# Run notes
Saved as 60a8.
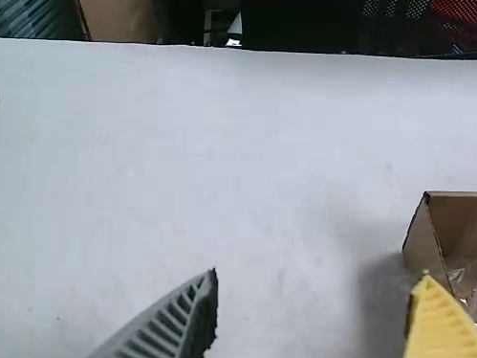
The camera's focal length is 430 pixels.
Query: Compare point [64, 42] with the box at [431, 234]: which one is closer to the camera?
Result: The box at [431, 234] sits closer.
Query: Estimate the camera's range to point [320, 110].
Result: I'd say 38.1 centimeters.
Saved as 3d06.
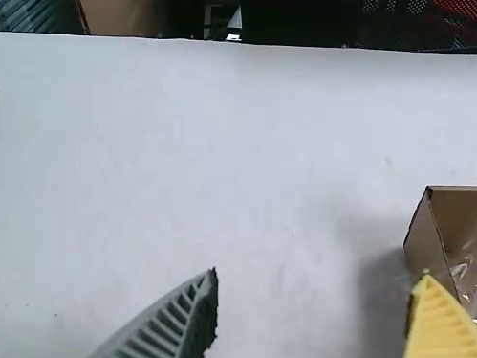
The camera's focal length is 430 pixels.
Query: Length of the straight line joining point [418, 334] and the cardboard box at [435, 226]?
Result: Estimated: 13.2 centimeters.
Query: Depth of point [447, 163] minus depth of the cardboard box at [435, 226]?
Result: Something like 10.2 centimeters.
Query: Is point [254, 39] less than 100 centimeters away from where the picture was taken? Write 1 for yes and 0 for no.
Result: 1
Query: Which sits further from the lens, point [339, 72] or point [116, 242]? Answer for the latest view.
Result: Farther: point [339, 72]
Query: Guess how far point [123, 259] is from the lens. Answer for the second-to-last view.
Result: Point [123, 259] sits about 26.6 centimeters away.
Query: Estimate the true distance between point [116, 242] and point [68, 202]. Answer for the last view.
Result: I get 5.2 centimeters.
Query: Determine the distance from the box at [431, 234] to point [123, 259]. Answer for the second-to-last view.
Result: Estimated: 17.8 centimeters.
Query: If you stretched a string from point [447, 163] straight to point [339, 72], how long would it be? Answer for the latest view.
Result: Around 14.4 centimeters.
